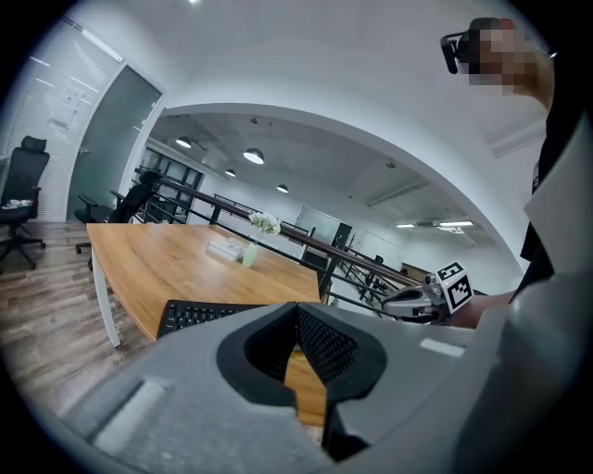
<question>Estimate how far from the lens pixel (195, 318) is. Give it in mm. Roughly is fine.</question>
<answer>254 millimeters.</answer>
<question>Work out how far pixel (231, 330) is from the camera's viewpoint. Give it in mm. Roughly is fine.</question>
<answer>58 millimeters.</answer>
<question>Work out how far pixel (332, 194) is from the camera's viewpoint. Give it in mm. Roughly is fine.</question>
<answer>6092 millimeters.</answer>
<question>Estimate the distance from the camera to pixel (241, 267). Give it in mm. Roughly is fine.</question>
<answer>672 millimeters.</answer>
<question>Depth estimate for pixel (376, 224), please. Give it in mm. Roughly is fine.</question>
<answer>6039 millimeters.</answer>
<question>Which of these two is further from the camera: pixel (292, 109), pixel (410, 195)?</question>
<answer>Pixel (410, 195).</answer>
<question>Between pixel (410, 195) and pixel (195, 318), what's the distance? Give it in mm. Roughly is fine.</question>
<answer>5337 millimeters.</answer>
